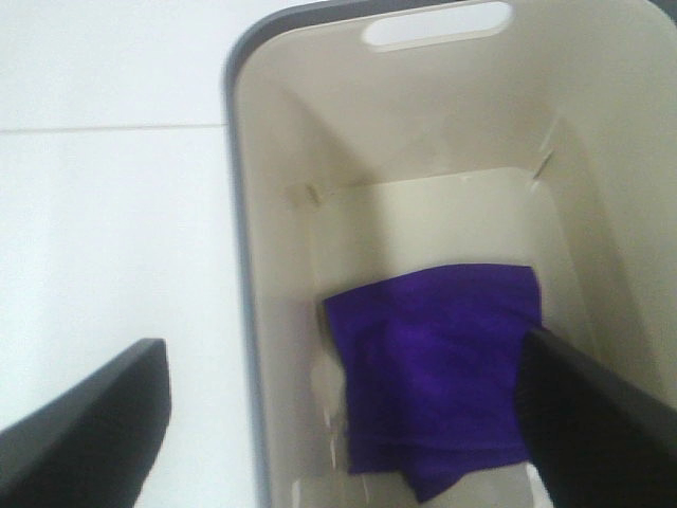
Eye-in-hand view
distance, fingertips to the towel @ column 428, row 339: 29.3 cm
